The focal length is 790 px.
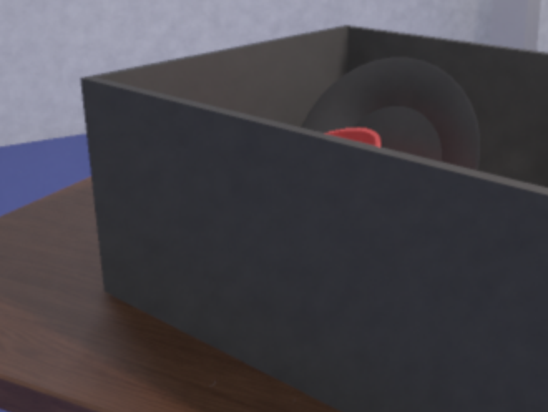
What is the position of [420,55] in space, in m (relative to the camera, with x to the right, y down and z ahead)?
(0.135, -0.138, 0.709)

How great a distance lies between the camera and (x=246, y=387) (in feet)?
1.673

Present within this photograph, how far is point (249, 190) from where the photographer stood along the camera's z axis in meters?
0.480

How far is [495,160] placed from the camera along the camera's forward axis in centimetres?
68.7

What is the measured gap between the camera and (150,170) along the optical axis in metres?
0.545

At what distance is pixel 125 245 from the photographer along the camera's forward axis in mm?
595

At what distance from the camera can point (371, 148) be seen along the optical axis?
16.01 inches

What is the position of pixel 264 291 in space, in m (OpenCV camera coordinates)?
(-0.005, 0.053, 0.498)

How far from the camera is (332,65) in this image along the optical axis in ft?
2.485

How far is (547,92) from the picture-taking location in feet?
2.074

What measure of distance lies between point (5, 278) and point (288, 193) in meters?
0.312

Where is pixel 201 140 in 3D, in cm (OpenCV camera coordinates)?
(-4.5, -4.1, 49.8)

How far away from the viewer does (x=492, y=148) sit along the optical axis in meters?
0.685
